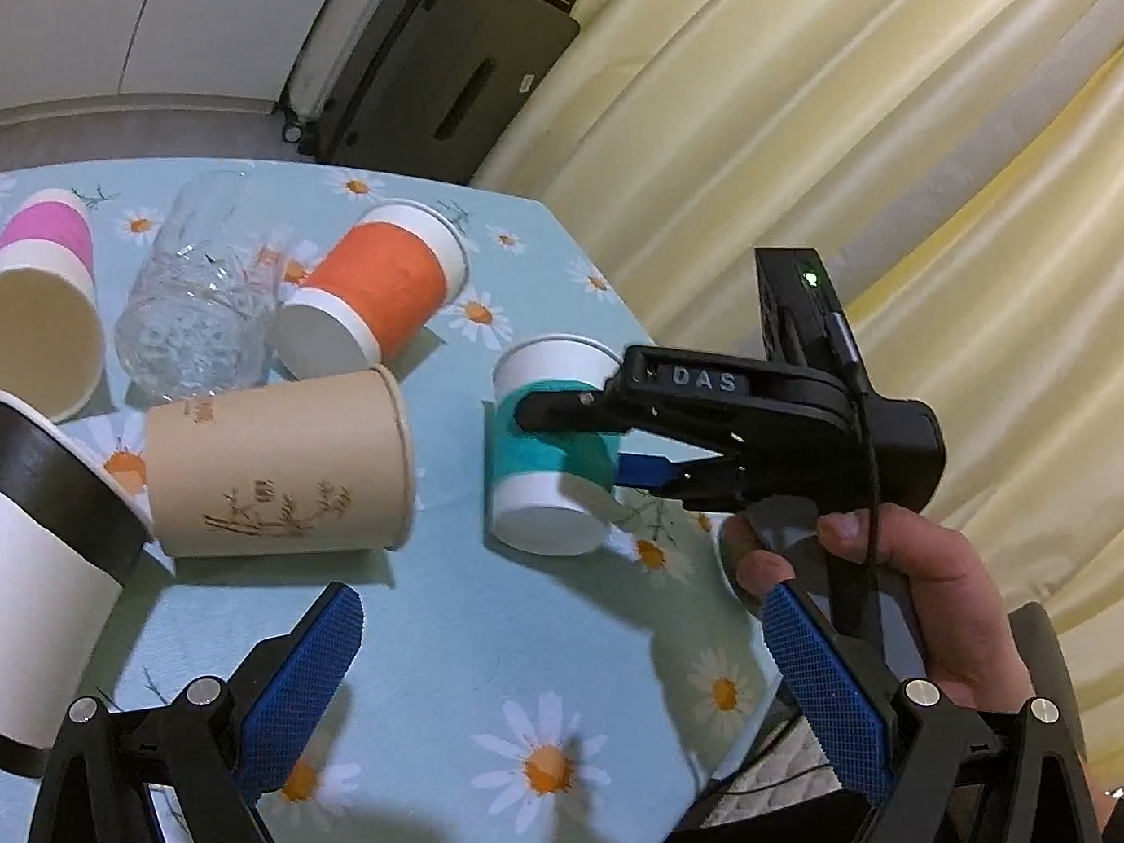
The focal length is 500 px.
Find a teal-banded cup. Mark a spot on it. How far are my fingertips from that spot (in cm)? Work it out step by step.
Where the fingertips would meet: at (565, 578), depth ≈ 13.1 cm
Teal-banded cup: at (552, 480), depth ≈ 20.8 cm
Ahead = object depth - fingertip depth = 20.8 - 13.1 = 7.7 cm
Right of the fingertips ≈ -0.5 cm
Down from the fingertips ≈ -2.1 cm
Straight-line distance = √(ahead² + right² + down²) = √(7.7² + (-0.5)² + (-2.1)²) = 8.0 cm
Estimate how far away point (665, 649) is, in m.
0.261
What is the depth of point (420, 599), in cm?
19.7
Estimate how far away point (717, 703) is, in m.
0.259
